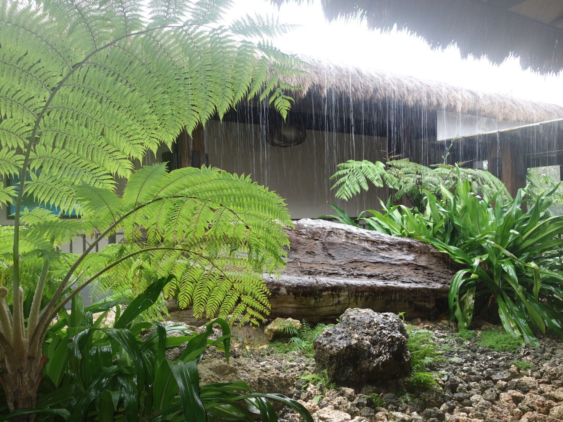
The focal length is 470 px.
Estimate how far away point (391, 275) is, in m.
3.565
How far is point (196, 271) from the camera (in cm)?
214.7
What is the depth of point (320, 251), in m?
3.595
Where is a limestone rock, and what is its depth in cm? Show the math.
Location: (363, 349)
Edge pixels: (315, 353), (405, 344)
Size in pixels = √((405 − 315)² + (353 − 344)²) = 90 px
Real size ≈ 50.1 cm
Depth = focal length × real size / size in pixels = 470 × 50.1 / 90 = 261.6 cm
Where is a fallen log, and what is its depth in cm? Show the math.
Location: (354, 275)
Edge pixels: (170, 309), (458, 268)
Size in pixels = √((458 − 170)² + (309 − 268)²) = 291 px
Real size ≈ 220.2 cm
Depth = focal length × real size / size in pixels = 470 × 220.2 / 291 = 355.6 cm
